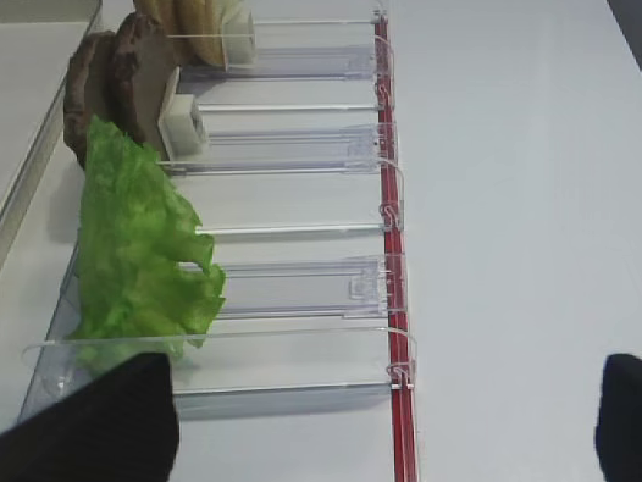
How much more must the gripper move forward for its fingers to be level with the lettuce? Measure in centimetres.
16.0
How should I move — left/right, up/down — so the gripper aims at the red strip? Measure in centimetres. Positive means left and down.
[-0.8, 12.0]
What's the sideways correction so the jaws line up with the lettuce? Measure in centimetres. Count left as positive.
11.4
How far does the hand need to go straight ahead to be even with the red strip? Measure in centimetres.
12.9
